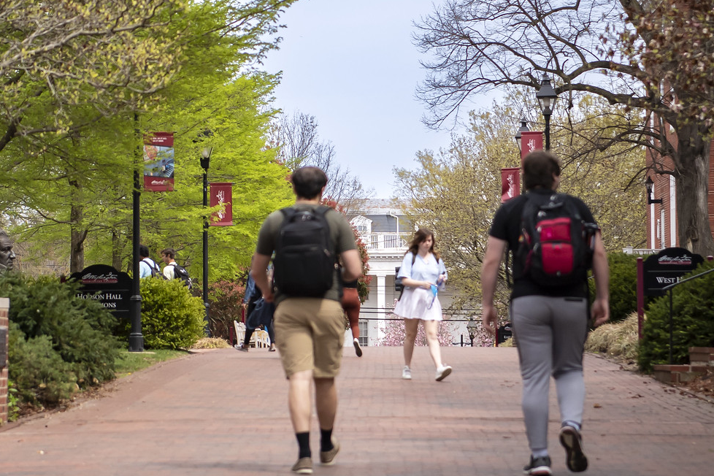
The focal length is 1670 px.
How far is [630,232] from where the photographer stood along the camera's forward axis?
63.9m

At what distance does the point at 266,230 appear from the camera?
10.5 metres

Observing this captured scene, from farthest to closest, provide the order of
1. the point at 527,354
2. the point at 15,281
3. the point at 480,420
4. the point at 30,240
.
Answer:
the point at 30,240
the point at 15,281
the point at 480,420
the point at 527,354

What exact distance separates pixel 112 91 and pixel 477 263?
46.8m

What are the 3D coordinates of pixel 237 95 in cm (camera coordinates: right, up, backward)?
(-239, 286, -3343)

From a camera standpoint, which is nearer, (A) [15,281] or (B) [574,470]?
(B) [574,470]

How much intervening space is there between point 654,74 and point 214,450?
9606 mm

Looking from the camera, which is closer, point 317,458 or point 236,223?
point 317,458

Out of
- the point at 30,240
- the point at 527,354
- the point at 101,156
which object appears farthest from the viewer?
the point at 30,240

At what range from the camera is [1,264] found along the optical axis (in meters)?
22.6

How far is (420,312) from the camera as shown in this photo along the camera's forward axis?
781 inches

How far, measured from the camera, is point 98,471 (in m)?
10.5

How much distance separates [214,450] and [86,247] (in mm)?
28779

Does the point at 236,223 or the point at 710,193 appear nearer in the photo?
the point at 236,223

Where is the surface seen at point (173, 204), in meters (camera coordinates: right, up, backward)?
(-3.69, 0.67, -33.44)

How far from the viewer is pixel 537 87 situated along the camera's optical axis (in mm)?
32888

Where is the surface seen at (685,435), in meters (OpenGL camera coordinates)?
(2.57, -1.55, -13.30)

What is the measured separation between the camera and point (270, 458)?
11.3 metres

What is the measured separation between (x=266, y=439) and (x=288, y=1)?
13.7 m

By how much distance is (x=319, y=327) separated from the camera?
10.3 m

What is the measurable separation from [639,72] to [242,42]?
21.8 ft

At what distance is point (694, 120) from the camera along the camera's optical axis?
2545 centimetres

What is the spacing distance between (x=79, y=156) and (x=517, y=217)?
15.9 meters
